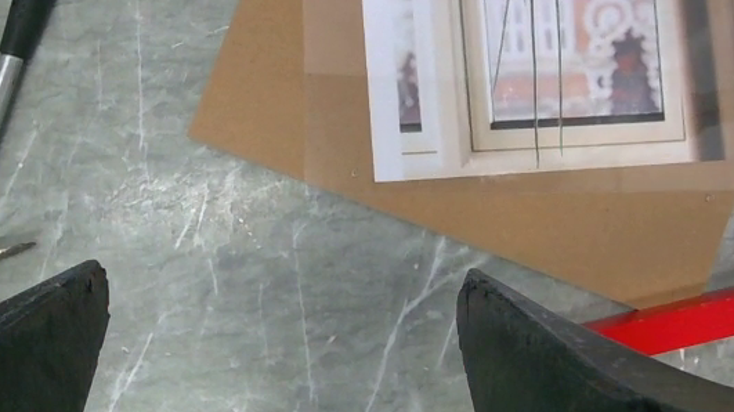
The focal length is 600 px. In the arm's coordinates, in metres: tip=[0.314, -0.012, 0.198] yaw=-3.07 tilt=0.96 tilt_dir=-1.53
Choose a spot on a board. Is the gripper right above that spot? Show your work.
Board: pixel (303, 105)
Going straight down, the gripper lands at: (283, 260)
Offset right in the image ≈ 0.010 m
Offset up in the image ≈ 0.085 m
Image right, in the arm's axes = (cos(yaw), sin(yaw)) = (cos(-3.07), sin(-3.07)) = (-0.997, -0.072)
Image up, in the arm's axes = (-sin(yaw), cos(yaw)) = (0.072, -0.997)
Move = offset right × image right + offset up × image up = 0.010 × (-0.997, -0.072) + 0.085 × (0.072, -0.997) = (-0.004, -0.085) m
Goal = tip + move = (0.314, -0.012) + (-0.004, -0.085) = (0.310, -0.097) m
Length of the move = √((-0.004)² + (-0.085)²) = 0.085 m
Lined up (within 0.02 m)? 0.085 ≥ 0.02, so no
